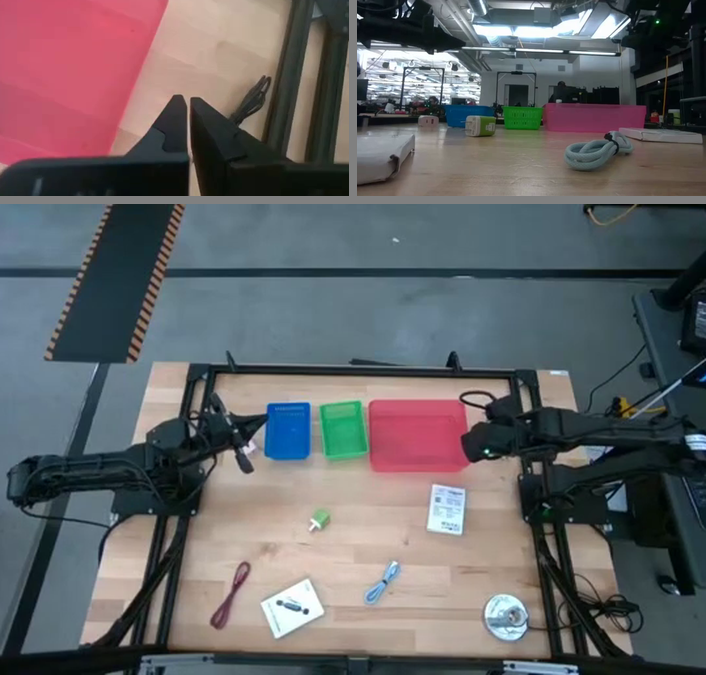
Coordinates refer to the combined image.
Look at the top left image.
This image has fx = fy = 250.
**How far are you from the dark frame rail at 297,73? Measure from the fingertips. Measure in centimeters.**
23.2cm.

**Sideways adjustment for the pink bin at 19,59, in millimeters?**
Left 161mm.

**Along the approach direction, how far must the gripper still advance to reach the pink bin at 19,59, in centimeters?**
14.6cm.

